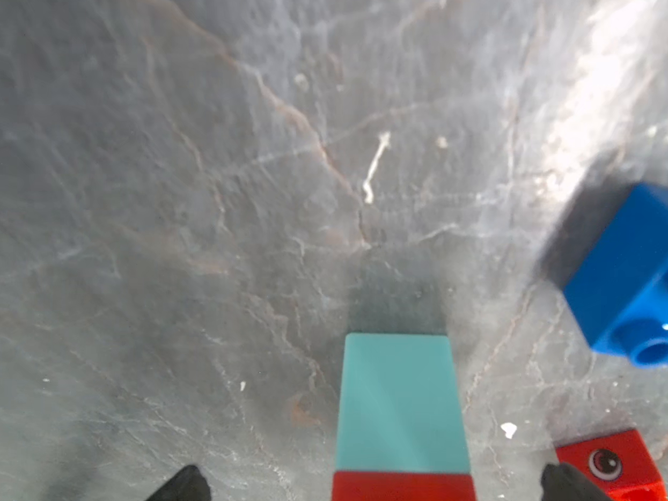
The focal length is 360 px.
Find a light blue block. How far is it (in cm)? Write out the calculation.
Pixel: (401, 418)
Edge pixels: (402, 471), (406, 335)
Apparent size = sqrt((406 - 402)^2 + (471 - 335)^2) = 136 px
Physical size: about 3.6 cm
Distance = focal length * physical size / apparent size = 360 * 3.6 / 136 = 9.5 cm
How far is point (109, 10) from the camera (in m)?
0.06
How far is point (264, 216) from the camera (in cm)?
8.6
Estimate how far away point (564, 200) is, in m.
0.08
